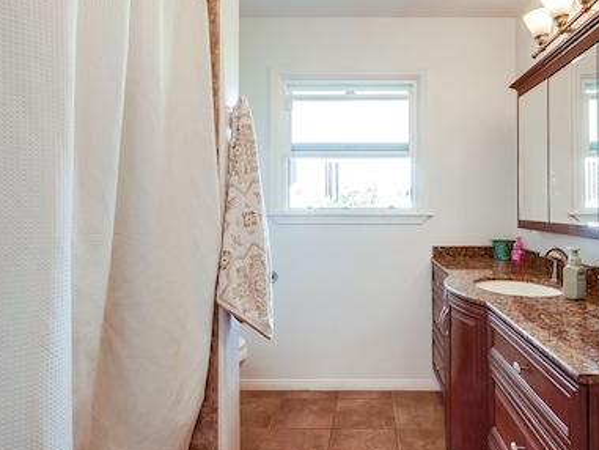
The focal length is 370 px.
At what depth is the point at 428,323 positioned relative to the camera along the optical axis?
2.32m

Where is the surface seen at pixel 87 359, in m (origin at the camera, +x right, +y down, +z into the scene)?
(-0.52, 0.34, 1.08)

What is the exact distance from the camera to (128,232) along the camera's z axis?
48.0 inches

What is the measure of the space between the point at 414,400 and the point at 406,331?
404mm

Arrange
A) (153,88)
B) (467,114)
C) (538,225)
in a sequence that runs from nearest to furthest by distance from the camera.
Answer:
(153,88) < (538,225) < (467,114)

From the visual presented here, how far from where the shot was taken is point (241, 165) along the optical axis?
5.00ft

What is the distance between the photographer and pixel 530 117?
6.07ft

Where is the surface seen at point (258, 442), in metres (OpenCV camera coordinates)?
(-0.17, 1.09, 2.00)

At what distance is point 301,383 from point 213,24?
6.90 feet

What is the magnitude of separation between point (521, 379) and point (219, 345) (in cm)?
107

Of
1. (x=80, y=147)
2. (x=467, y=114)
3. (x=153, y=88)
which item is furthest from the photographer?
(x=467, y=114)

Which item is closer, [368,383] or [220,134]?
[220,134]

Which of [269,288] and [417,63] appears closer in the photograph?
[269,288]

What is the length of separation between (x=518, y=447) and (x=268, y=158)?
2.01 m

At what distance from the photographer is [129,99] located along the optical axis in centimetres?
119

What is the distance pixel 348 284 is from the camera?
95.4 inches

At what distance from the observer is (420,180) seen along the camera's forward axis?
2316 millimetres

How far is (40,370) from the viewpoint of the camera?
2.56 feet

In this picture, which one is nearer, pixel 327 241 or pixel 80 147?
pixel 80 147

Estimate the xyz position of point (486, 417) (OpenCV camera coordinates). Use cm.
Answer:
(69, 70, 128)

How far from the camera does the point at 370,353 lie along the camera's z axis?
2405 mm

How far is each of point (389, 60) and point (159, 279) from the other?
1917mm

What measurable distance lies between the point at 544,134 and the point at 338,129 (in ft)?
4.14
